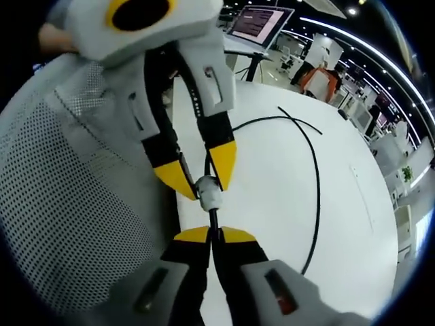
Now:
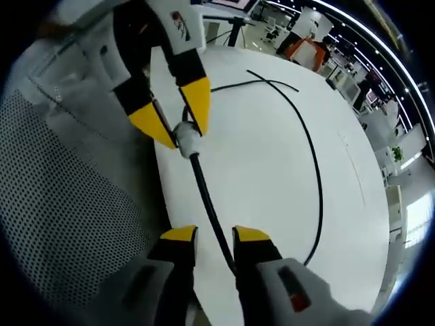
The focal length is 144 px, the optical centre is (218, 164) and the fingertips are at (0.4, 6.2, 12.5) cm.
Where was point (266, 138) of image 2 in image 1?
[279, 176]
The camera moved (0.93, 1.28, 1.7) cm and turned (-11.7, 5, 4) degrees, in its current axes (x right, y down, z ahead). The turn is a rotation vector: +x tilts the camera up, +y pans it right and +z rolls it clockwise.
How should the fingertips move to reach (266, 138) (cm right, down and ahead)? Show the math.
Same point in image 1: (279, 176)
Lens distortion: small
With the camera's turn undone = (279, 176) rotated by (11.7, -5, -4) degrees = (265, 143)
Shift in y = 143 - 138 = 5 px, too small to triangulate
Depth by eye ≈ 26.0 cm
Right of the camera ≈ 9.1 cm
Down from the camera ≈ -5.1 cm
Offset = (right, down, depth) - fingertips = (9.1, -5.1, 26.0) - (0.4, 6.2, 12.5) = (8.7, -11.3, 13.5) cm
Between the fingers? no
